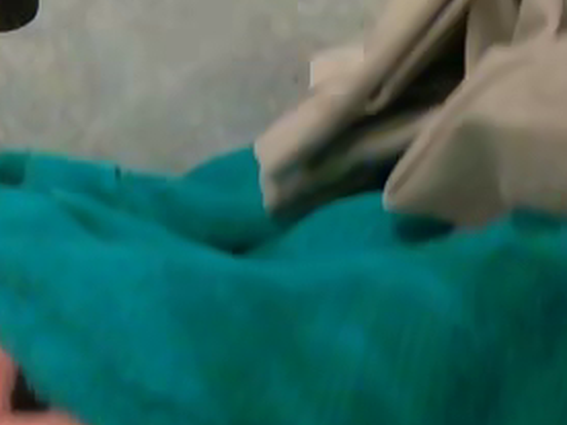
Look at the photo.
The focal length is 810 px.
**distance camera pixel (x=3, y=241)
Answer in inches.**
12

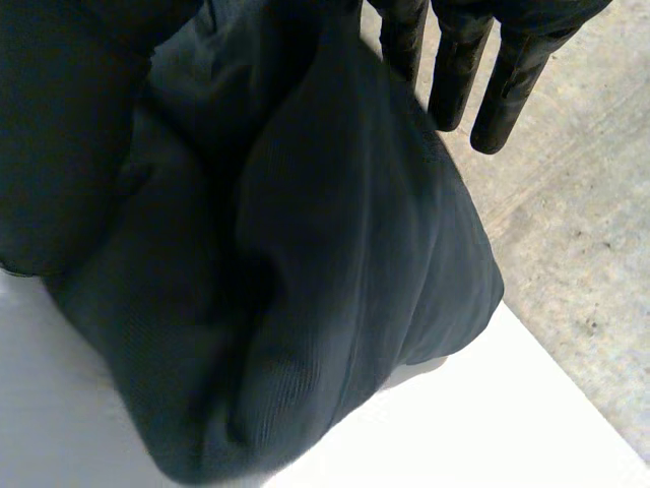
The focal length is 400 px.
**distance camera pixel (x=599, y=353)
Answer in inches.**
22

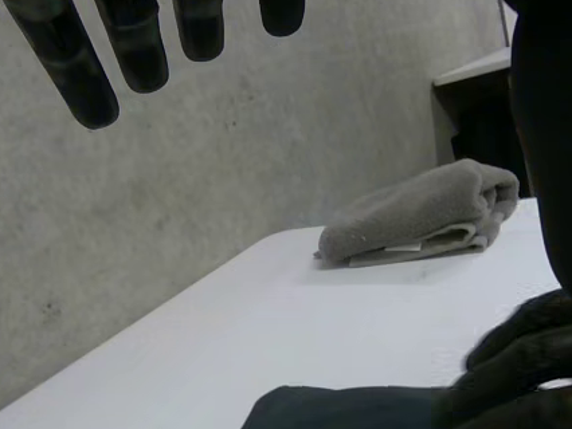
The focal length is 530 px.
**distance camera pixel (x=77, y=386)
Answer in inches.**
22

